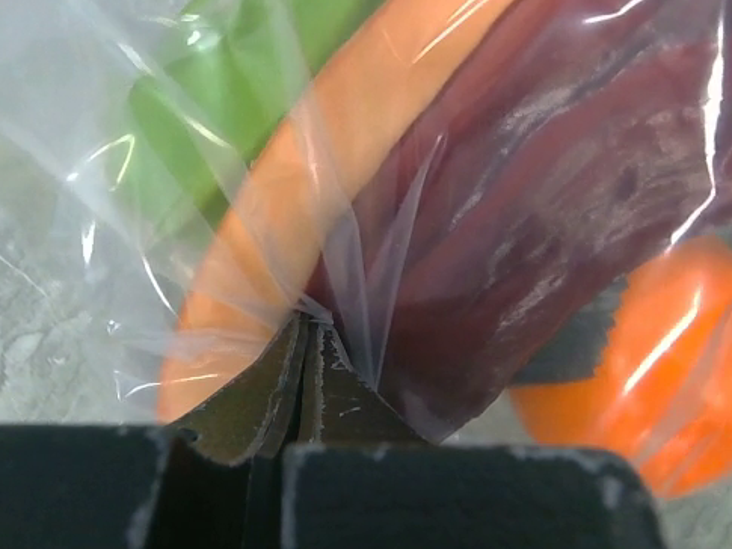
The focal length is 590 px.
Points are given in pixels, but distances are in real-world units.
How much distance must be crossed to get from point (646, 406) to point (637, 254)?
0.046 metres

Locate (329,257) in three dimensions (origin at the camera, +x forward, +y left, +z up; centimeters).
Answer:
(17.5, 1.1, 0.5)

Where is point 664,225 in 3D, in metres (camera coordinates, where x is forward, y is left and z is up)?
(0.189, -0.094, 0.016)

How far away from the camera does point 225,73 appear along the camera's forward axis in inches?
7.59

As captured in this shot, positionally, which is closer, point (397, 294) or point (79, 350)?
point (397, 294)

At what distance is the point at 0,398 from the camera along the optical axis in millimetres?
210

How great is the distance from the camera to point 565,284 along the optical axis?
0.616 ft

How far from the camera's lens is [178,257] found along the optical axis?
205mm

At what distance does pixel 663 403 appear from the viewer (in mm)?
180

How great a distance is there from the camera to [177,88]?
0.635ft

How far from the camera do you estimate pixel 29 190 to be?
19.6 centimetres

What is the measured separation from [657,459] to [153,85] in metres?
0.199

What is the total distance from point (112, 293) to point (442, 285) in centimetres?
11.6

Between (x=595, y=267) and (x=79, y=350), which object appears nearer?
(x=595, y=267)

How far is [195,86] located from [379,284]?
0.300ft

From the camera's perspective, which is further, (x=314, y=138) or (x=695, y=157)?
(x=695, y=157)

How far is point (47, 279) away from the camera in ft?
0.665

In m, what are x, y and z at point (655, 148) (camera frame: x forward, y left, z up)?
(0.190, -0.092, 0.040)

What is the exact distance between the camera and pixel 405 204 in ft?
0.587

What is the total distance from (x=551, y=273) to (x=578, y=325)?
0.064 feet

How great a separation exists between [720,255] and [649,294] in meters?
0.026
